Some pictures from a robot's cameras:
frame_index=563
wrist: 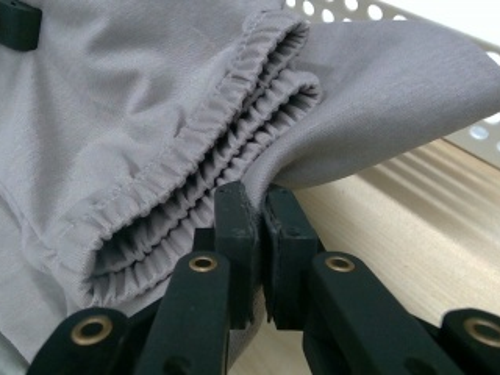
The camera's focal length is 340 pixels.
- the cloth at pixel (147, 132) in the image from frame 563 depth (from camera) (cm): 15.6
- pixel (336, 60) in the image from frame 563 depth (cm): 12.8
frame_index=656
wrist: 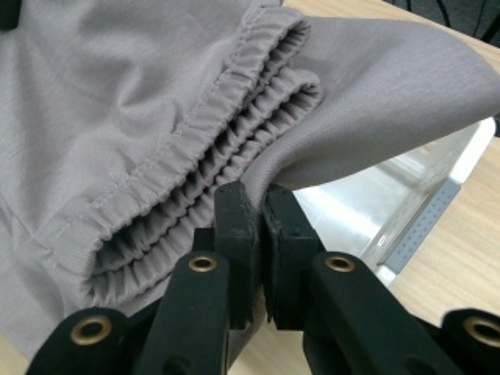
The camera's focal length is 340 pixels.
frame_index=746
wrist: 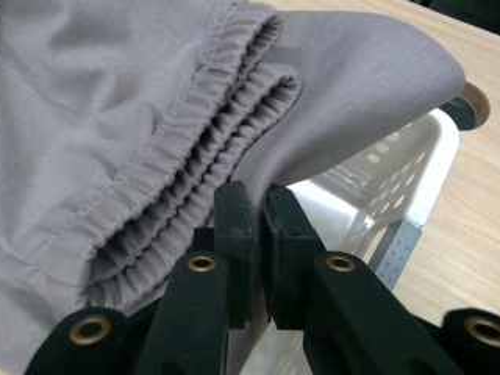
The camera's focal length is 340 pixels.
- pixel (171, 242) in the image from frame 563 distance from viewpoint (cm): 13.7
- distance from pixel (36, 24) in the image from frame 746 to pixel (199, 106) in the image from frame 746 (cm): 9.9
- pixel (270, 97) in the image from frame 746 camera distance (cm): 14.9
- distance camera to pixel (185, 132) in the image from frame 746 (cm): 14.7
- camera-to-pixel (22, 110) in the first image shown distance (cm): 16.4
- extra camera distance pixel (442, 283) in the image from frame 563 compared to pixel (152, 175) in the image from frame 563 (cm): 6.1
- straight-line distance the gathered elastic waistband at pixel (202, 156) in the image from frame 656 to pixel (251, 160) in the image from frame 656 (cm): 1.9
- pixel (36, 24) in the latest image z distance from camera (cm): 16.2
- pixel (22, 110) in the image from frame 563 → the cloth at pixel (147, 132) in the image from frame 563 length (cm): 7.0
